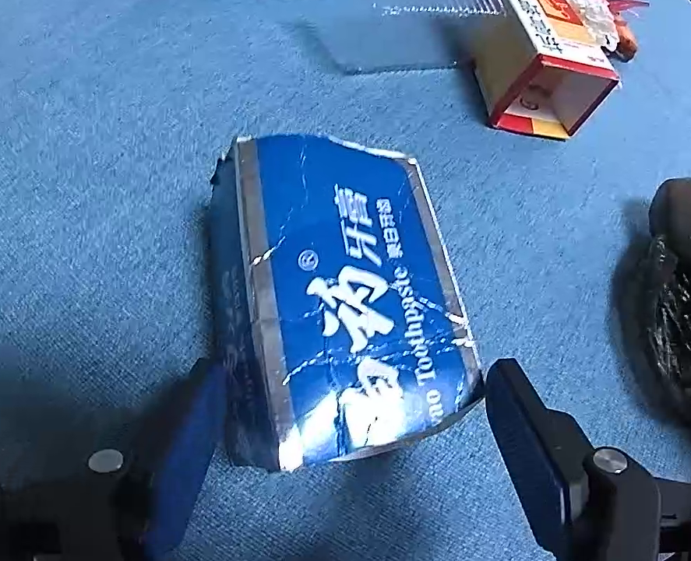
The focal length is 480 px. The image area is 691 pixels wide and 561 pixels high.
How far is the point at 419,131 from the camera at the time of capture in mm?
202

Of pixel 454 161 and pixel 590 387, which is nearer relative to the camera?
pixel 590 387

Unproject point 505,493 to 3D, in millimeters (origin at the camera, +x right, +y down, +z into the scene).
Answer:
(54, 74, 147)

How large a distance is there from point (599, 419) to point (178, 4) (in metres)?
0.275

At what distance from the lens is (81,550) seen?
55mm

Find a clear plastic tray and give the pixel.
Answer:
(403, 28)

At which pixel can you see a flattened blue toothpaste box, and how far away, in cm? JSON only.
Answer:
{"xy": [345, 310], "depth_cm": 11.5}

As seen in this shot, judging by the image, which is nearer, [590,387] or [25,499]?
[25,499]

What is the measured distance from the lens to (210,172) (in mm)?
171

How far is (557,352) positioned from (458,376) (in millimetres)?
76

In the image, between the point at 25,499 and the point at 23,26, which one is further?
the point at 23,26

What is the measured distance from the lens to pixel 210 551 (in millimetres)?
122

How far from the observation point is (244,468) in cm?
13.4

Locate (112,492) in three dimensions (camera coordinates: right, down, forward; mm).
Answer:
(-39, 36, 68)

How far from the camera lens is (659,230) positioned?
19.1 cm

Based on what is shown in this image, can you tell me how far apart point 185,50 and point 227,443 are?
16.9 cm

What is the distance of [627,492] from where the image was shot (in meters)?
0.066

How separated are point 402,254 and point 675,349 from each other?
143 millimetres

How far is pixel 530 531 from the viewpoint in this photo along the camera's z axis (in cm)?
14.2
